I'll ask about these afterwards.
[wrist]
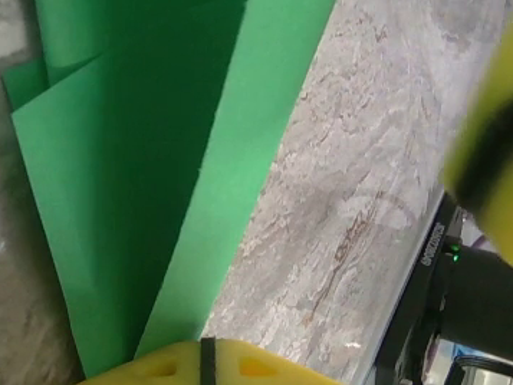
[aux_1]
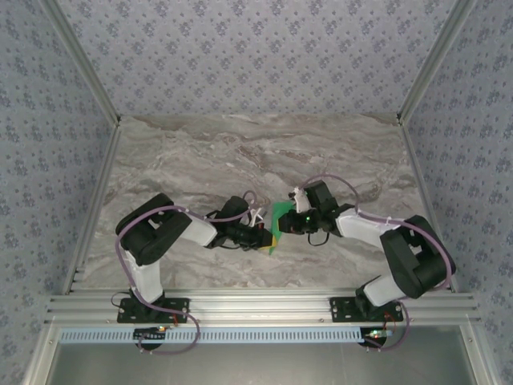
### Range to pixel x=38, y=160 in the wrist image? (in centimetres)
roughly 5.9 centimetres

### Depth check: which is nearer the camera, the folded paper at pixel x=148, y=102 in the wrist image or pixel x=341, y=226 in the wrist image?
the folded paper at pixel x=148, y=102 in the wrist image

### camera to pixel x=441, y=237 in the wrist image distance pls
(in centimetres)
roughly 37.9 centimetres

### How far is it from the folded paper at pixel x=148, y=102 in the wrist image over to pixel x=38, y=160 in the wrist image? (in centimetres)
roughly 1.4 centimetres

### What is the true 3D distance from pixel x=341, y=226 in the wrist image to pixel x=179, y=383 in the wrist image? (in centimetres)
roughly 11.4 centimetres

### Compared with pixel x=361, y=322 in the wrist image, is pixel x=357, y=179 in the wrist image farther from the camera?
no

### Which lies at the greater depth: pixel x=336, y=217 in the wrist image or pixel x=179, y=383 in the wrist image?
pixel x=336, y=217 in the wrist image

